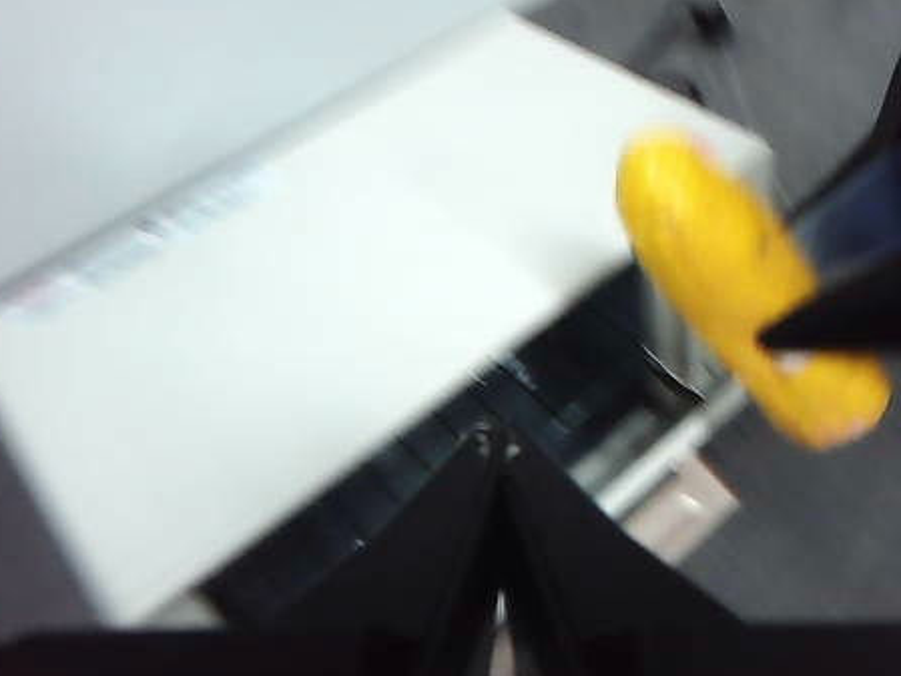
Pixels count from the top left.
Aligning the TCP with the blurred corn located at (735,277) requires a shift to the right.
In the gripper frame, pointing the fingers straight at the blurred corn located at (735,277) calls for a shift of 2.9 inches right and 1.3 inches down.
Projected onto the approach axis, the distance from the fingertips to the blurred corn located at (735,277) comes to 6.4 inches.
